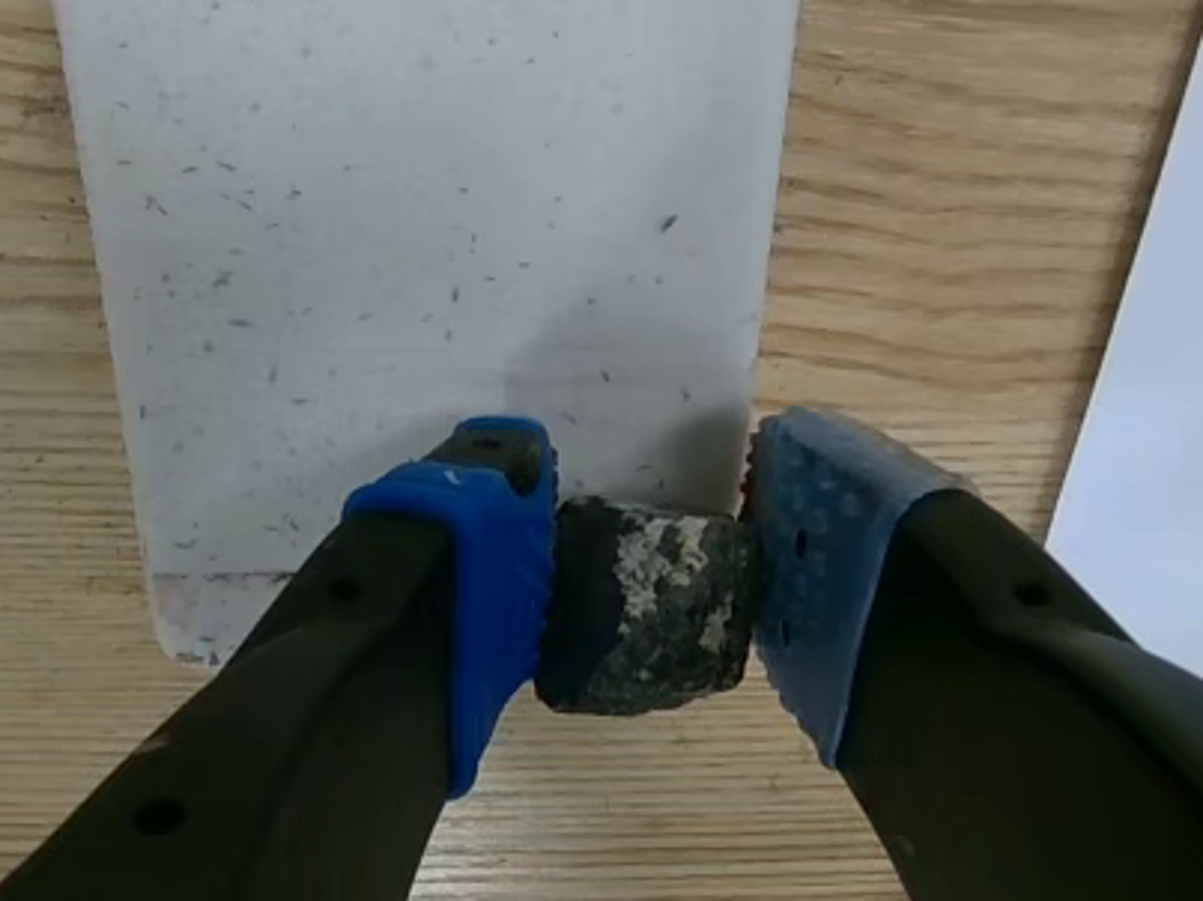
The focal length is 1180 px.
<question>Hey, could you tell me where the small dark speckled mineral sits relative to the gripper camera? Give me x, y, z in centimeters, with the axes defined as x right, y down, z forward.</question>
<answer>[1.0, 1.4, 12.5]</answer>
